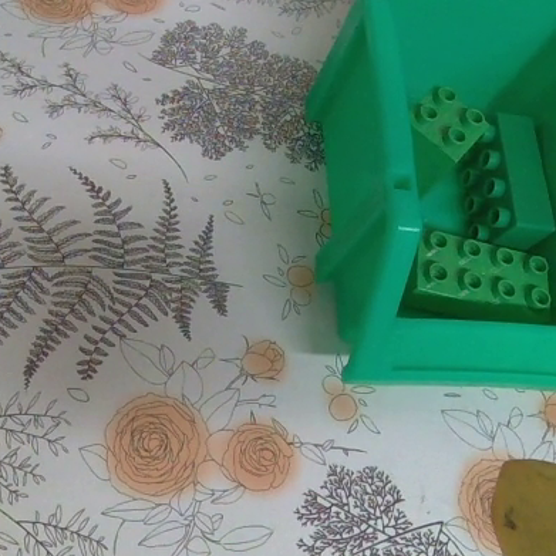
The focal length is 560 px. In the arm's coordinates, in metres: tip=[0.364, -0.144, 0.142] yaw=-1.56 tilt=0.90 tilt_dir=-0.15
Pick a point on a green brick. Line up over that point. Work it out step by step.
Green brick: at (464, 276)
Where the gripper would land: (148, 522)
Offset right in the picture: about 0.130 m
Offset up in the picture: about 0.097 m
Picture right, in the arm's axes = (cos(yaw), sin(yaw)) = (cos(-1.56), sin(-1.56)) = (0.011, -1.000)
Picture up, in the arm's axes = (-sin(yaw), cos(yaw)) = (1.000, 0.011)
Move = offset right * picture right + offset up * picture up = 0.130 * (0.011, -1.000) + 0.097 * (1.000, 0.011) = (0.098, -0.129) m
Target = tip + move = (0.364, -0.144) + (0.098, -0.129) = (0.462, -0.273) m
Length of the move = sqrt(0.098^2 + (-0.129)^2) = 0.162 m
Already lined up (within 0.02 m)? 0.162 >= 0.02, so no
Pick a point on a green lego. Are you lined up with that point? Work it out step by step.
Green lego: at (505, 201)
Where the gripper would land: (148, 522)
Offset right in the picture: about 0.156 m
Offset up in the picture: about 0.135 m
Picture right, in the arm's axes = (cos(yaw), sin(yaw)) = (cos(-1.56), sin(-1.56)) = (0.011, -1.000)
Picture up, in the arm's axes = (-sin(yaw), cos(yaw)) = (1.000, 0.011)
Move = offset right * picture right + offset up * picture up = 0.156 * (0.011, -1.000) + 0.135 * (1.000, 0.011) = (0.137, -0.155) m
Target = tip + move = (0.364, -0.144) + (0.137, -0.155) = (0.501, -0.299) m
Length of the move = sqrt(0.137^2 + (-0.155)^2) = 0.207 m
Lined up (within 0.02 m)? 0.207 >= 0.02, so no
